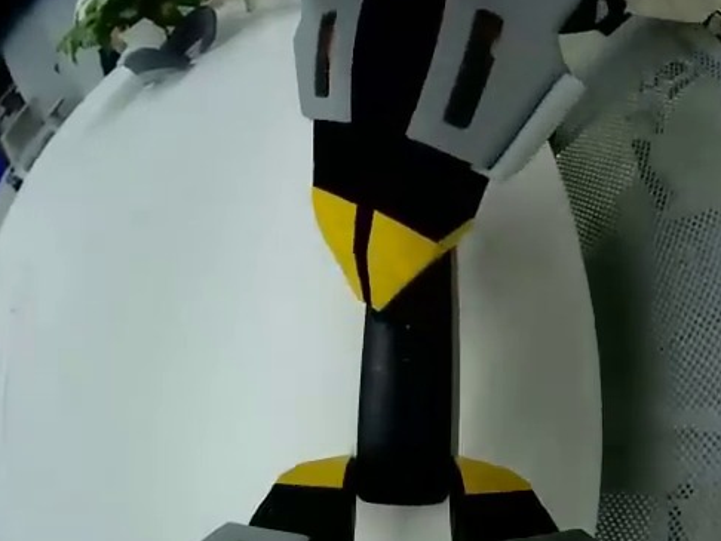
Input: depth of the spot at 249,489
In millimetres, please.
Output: It's roughly 116 millimeters from the lens.
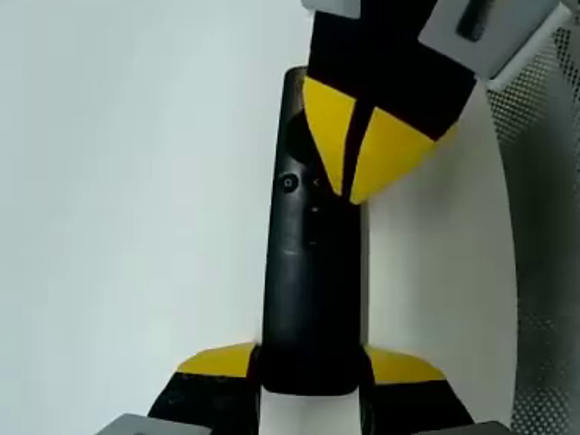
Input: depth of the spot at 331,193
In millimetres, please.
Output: It's roughly 129 millimeters from the lens.
